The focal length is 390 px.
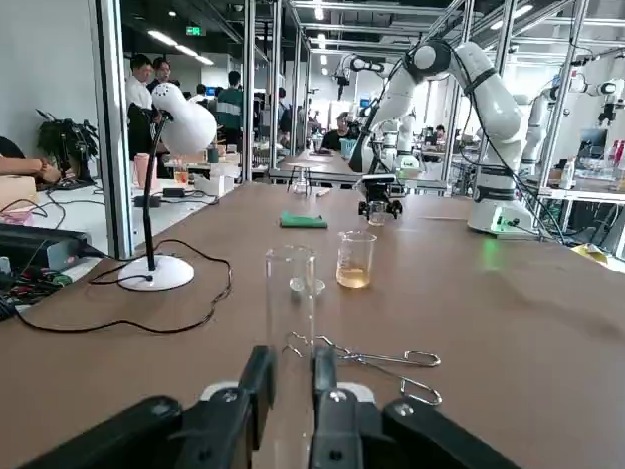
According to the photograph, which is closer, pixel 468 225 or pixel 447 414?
pixel 447 414

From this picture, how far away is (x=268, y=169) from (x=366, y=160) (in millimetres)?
1358

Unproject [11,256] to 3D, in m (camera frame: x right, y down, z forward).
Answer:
(-0.563, 0.041, 0.719)

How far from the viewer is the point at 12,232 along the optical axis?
0.811 meters

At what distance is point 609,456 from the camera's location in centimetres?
38.4

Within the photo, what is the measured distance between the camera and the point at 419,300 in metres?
0.726

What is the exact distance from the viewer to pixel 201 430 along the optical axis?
8.9 centimetres

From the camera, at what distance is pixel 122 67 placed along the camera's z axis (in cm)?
76.0

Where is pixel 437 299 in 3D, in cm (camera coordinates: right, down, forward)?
(23.8, 12.3, 73.1)

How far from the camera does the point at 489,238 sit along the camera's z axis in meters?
1.190

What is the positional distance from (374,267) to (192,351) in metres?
0.480

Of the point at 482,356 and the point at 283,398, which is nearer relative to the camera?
the point at 283,398

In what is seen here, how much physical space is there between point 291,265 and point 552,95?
348.4 cm

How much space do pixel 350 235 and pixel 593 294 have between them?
52.5 centimetres

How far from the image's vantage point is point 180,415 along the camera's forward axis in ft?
0.356

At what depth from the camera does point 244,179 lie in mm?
2043
